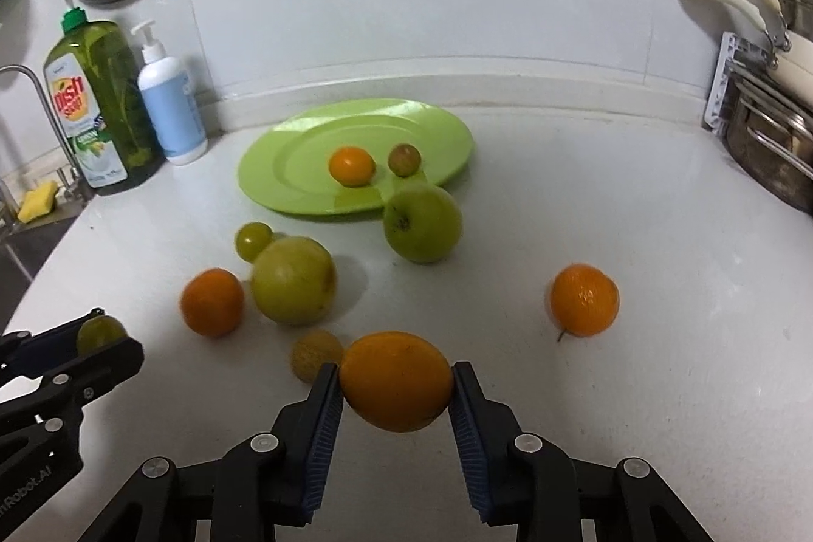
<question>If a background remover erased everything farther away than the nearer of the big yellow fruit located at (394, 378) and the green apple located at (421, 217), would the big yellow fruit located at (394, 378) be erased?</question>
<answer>no</answer>
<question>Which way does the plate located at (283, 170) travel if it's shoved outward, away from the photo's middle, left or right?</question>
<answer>left</answer>
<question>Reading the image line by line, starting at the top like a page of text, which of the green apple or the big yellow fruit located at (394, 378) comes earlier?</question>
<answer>the green apple</answer>
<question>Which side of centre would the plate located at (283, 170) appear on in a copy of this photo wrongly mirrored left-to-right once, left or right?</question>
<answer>right</answer>
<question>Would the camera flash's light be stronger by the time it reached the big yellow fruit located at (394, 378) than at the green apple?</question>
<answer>yes</answer>
